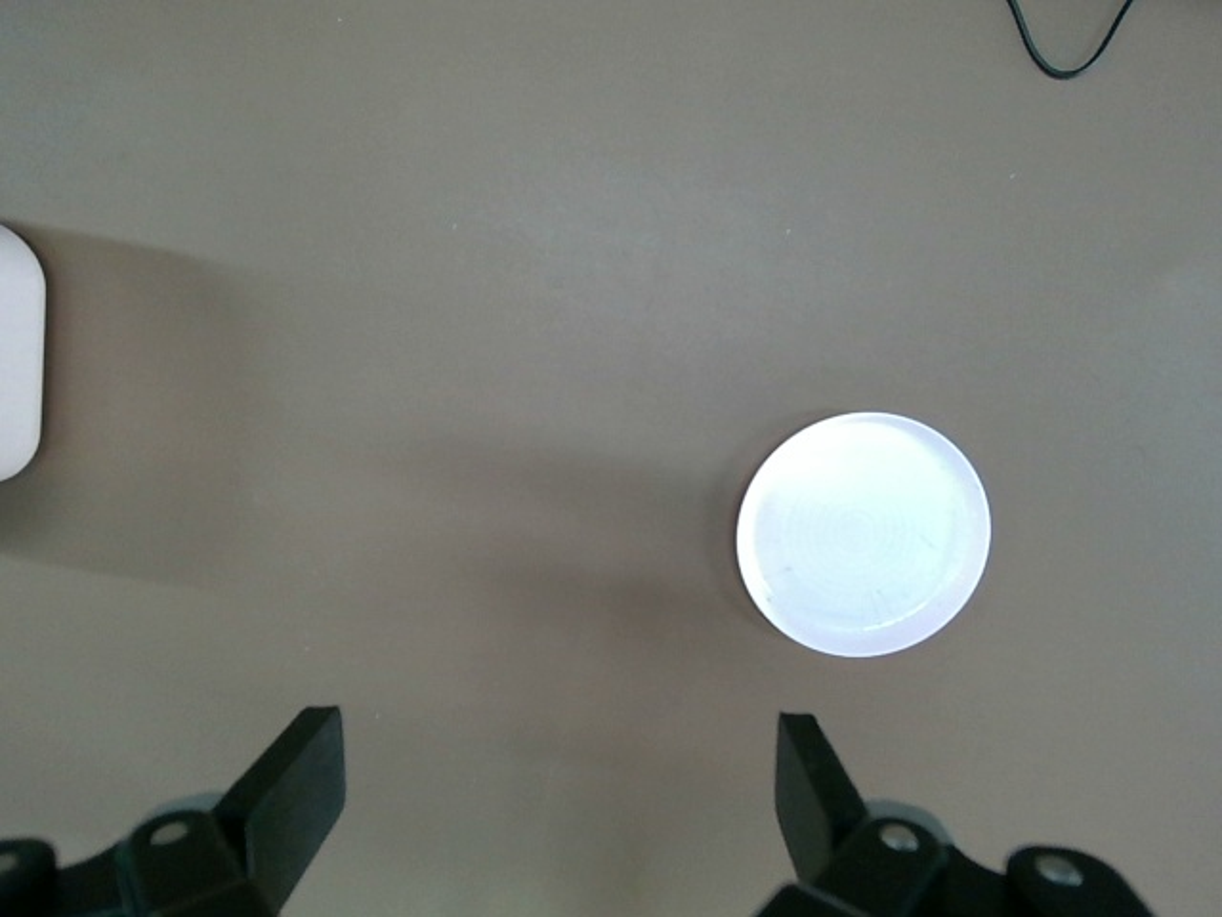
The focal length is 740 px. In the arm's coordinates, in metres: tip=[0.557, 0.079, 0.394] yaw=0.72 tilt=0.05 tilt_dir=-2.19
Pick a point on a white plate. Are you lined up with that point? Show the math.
White plate: pixel (863, 533)
Spot straight below the gripper: (620, 473)
Offset right in the image ≈ 0.184 m
Offset up in the image ≈ -0.047 m
Image right, in the arm's axes = (cos(yaw), sin(yaw)) = (cos(0.72), sin(0.72)) = (0.752, 0.659)
Image up, in the arm's axes = (-sin(yaw), cos(yaw)) = (-0.659, 0.752)
Move = offset right · image right + offset up · image up = 0.184 · (0.752, 0.659) + (-0.047) · (-0.659, 0.752) = (0.169, 0.086) m
Target = tip + move = (0.557, 0.079) + (0.169, 0.086) = (0.726, 0.165) m
Length of the move = √(0.169² + 0.086²) = 0.190 m
Lined up (within 0.02 m)? 0.190 ≥ 0.02, so no
